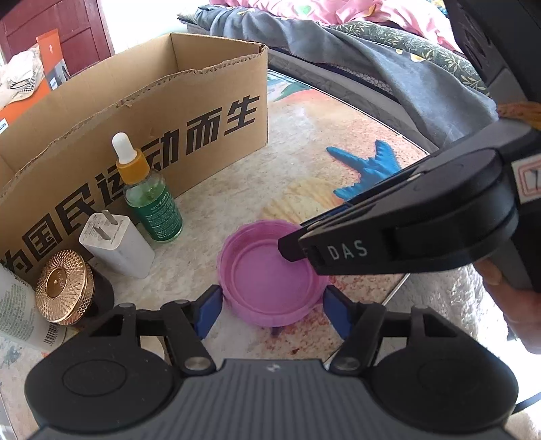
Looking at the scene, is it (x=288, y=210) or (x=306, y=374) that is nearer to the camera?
(x=306, y=374)

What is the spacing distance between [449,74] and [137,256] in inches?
17.66

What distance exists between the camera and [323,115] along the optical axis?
0.999 ft

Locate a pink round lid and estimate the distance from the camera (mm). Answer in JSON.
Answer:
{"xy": [270, 274], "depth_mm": 156}

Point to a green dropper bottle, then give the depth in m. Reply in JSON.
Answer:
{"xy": [152, 200], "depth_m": 0.160}

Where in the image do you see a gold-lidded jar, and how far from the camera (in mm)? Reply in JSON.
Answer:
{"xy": [68, 290], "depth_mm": 126}

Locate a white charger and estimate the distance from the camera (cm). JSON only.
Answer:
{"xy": [114, 244], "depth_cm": 14.4}

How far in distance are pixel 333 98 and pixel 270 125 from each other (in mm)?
127

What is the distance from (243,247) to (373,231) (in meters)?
0.109

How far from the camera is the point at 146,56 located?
0.862 feet

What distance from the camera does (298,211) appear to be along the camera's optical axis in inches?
8.48

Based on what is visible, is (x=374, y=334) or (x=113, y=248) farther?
(x=113, y=248)

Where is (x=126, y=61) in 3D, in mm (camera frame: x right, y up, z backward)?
(-203, 237, -248)

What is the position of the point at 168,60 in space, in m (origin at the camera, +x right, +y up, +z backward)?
(-0.155, 0.255, -0.289)

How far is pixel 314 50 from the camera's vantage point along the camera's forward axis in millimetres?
390

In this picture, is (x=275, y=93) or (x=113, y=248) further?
(x=275, y=93)

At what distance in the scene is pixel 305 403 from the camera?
0.046 m

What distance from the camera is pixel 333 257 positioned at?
0.091 meters

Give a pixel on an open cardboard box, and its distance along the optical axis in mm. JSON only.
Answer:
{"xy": [176, 112], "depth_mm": 162}

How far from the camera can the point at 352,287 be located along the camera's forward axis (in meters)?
0.177

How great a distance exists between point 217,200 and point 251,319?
122mm

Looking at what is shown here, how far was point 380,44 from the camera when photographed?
330 millimetres
